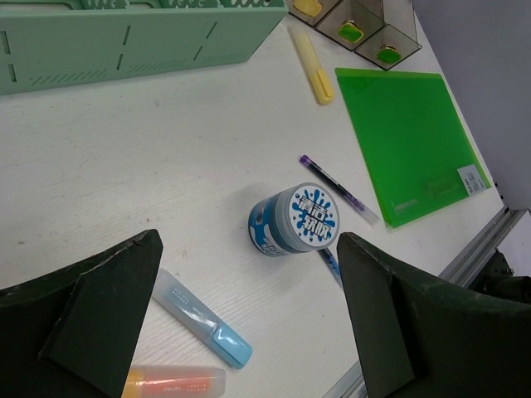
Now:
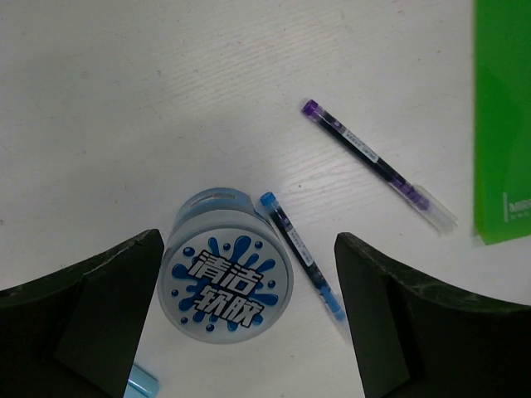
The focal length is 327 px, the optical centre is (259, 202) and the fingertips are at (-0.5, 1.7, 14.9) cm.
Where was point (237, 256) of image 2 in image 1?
[315, 199]
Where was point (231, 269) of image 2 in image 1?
[314, 206]
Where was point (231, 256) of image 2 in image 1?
[313, 199]
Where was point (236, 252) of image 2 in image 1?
[315, 197]
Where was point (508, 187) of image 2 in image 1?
[391, 198]
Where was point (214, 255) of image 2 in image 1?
[307, 198]
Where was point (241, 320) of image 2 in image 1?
[323, 235]
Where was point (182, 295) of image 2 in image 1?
[297, 219]
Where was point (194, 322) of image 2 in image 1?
[304, 235]
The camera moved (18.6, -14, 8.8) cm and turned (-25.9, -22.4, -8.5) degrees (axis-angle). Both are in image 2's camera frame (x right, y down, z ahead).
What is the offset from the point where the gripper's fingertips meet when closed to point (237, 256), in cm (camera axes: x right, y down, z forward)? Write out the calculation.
In image 1: (315, 199)
Lens distortion: small
Corrected for the turn = (315, 199) rotated by (25.9, 22.4, 8.5) degrees = (497, 46)
Disparity in x = 497 - 237 = 260 px
Pixels from centre = 497 - 259 = 238 px
Depth = (focal length * move right - pixels from centre * move ahead) / disparity = (327 * 18.6 - 238 * 8.8) / 260 = (6082.2 - 2094.4) / 260 = 3987.8 / 260 = 15.3 cm
Right of the camera = (x - centre x) * depth / focal length = (237 - 259) * 15.3 / 327 = -1.0 cm
Down from the camera = (y - centre y) * depth / focal length = (256 - 202) * 15.3 / 327 = 2.5 cm
Offset = (right, down, depth) - fingertips = (-1.0, 2.5, 15.3) - (-0.5, 1.7, 14.9) = (-0.5, 0.8, 0.4) cm
Between the fingers? yes
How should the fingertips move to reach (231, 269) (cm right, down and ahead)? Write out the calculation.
In image 1: (314, 206)
Lens distortion: small
Corrected for the turn = (314, 206) rotated by (25.9, 22.4, 8.5) degrees = (492, 56)
Disparity in x = 492 - 231 = 261 px
Pixels from centre = 492 - 259 = 233 px
Depth = (focal length * move right - pixels from centre * move ahead) / disparity = (327 * 18.6 - 233 * 8.8) / 261 = (6082.2 - 2050.4) / 261 = 4031.8 / 261 = 15.4 cm
Right of the camera = (x - centre x) * depth / focal length = (231 - 259) * 15.4 / 327 = -1.3 cm
Down from the camera = (y - centre y) * depth / focal length = (269 - 202) * 15.4 / 327 = 3.2 cm
Offset = (right, down, depth) - fingertips = (-1.3, 3.2, 15.4) - (-0.5, 1.7, 14.9) = (-0.8, 1.5, 0.5) cm
Between the fingers? maybe
